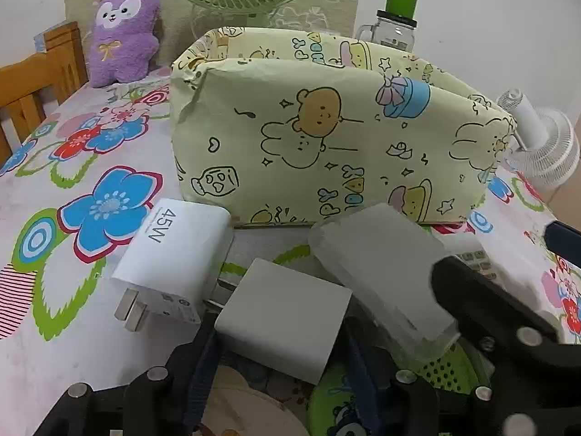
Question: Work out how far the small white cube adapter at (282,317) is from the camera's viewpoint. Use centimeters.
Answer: Roughly 10.2 cm from the viewpoint.

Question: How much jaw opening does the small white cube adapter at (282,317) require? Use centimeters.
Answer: I'd put it at 4.3 cm.

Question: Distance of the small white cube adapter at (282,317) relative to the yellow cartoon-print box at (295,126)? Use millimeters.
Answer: Looks like 79 mm.

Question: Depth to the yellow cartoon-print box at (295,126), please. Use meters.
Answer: 0.113 m, roughly.

